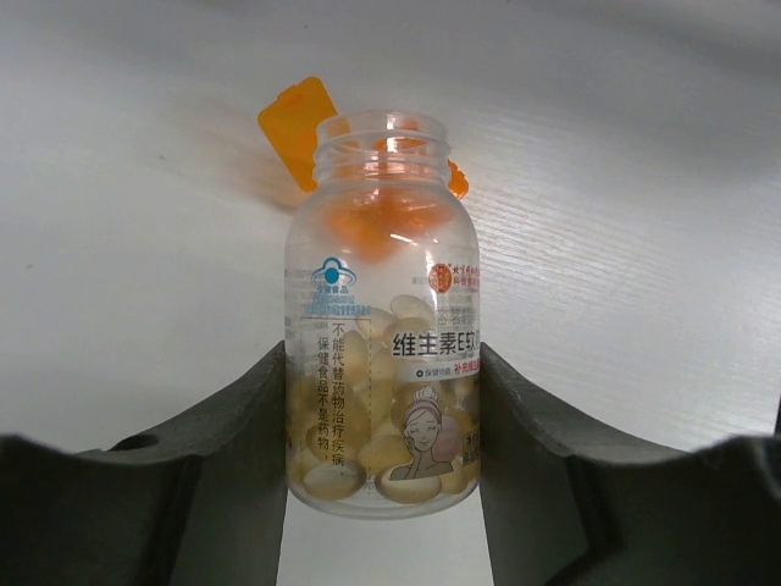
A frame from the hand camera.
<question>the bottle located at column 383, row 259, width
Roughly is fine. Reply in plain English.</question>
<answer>Edge to edge, the bottle located at column 383, row 259 spans 0.05 m.</answer>
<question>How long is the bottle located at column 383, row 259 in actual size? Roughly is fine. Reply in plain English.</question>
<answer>The longest visible dimension of the bottle located at column 383, row 259 is 0.09 m.</answer>
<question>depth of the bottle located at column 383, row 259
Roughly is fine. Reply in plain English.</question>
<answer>The distance from the camera to the bottle located at column 383, row 259 is 0.11 m.</answer>
